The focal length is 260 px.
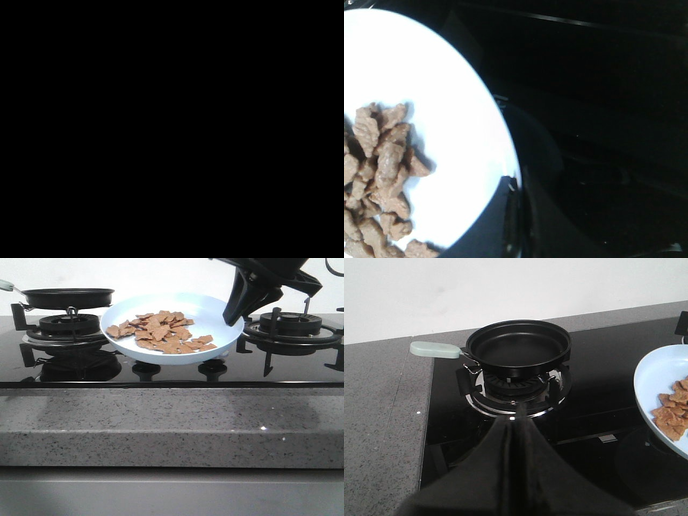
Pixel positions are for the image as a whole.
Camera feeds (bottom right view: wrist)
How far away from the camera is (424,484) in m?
0.323

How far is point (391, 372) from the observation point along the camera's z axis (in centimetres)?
52.1

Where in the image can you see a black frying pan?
(519, 349)

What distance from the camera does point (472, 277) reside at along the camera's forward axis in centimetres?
60.7

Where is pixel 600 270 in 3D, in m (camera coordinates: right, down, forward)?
(0.208, -0.261, 0.660)

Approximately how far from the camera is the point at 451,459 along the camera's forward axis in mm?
338

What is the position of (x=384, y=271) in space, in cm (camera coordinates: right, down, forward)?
(-27.8, -22.0, 56.3)

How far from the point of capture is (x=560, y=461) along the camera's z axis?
0.080 metres

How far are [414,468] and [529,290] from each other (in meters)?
0.483

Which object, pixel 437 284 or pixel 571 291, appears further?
pixel 571 291

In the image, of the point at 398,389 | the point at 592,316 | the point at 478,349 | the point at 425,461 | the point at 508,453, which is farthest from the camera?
the point at 592,316

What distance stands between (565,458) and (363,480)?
248mm

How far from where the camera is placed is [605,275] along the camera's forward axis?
67.1 centimetres

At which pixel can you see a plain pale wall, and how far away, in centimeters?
(506, 290), 63.9 centimeters

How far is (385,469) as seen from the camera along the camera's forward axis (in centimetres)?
33.4

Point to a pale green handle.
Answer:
(434,350)

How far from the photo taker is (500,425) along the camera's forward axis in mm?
106

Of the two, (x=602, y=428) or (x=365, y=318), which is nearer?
(x=602, y=428)

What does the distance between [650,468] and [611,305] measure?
0.518 meters

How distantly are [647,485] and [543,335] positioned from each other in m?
0.275
